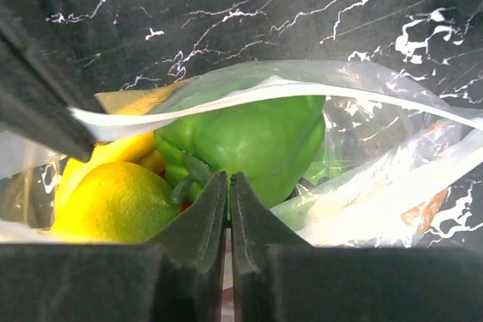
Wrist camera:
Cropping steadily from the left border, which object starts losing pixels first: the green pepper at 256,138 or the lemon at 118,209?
The lemon
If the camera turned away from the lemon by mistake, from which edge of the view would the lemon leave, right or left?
Left
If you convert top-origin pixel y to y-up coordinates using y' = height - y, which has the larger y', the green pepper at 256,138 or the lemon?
The green pepper
